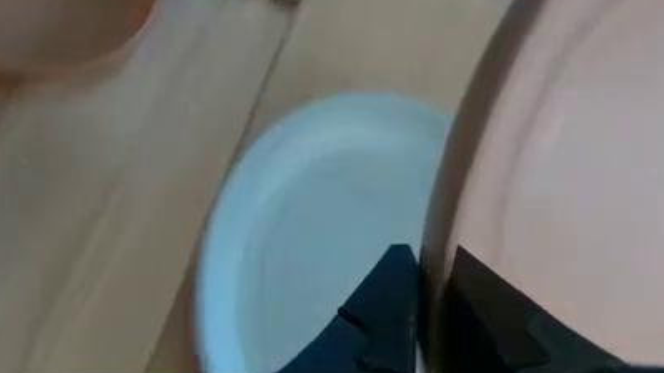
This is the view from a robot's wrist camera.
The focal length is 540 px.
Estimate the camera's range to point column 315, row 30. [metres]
about 0.31 metres
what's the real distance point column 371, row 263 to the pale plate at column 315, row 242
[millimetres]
about 32 millimetres
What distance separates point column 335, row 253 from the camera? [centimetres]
about 25 centimetres
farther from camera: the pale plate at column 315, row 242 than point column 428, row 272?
yes
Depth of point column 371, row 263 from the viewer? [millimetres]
about 258 millimetres
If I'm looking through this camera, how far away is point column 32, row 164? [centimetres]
about 36 centimetres
